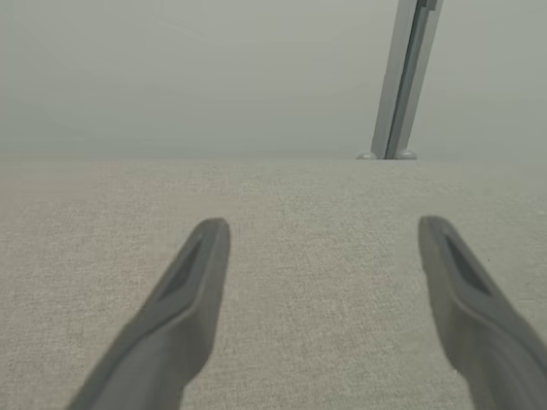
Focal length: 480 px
I need to know which is nearer the camera, the spot at (542, 401) or the spot at (11, 23).
Pretty sure it's the spot at (542, 401).
How far back from the lens is the spot at (36, 25) in mm?
Around 599mm.
The spot at (466, 265) is how far from the camera in mm?
Its depth is about 86mm.
Say the depth of the spot at (443, 112). Give it in mm.
765mm, roughly.
What distance is the spot at (404, 287) from the camera at in mm?
The depth is 280mm.
What's the z-distance of the spot at (494, 79) from the camera in mm?
740mm.
Distance between the spot at (542, 401) and the spot at (36, 25) please
Give it in mm.
They're about 672mm apart.
how far between the spot at (466, 265) and the spot at (404, 287)
Give it in mm.
About 202mm.
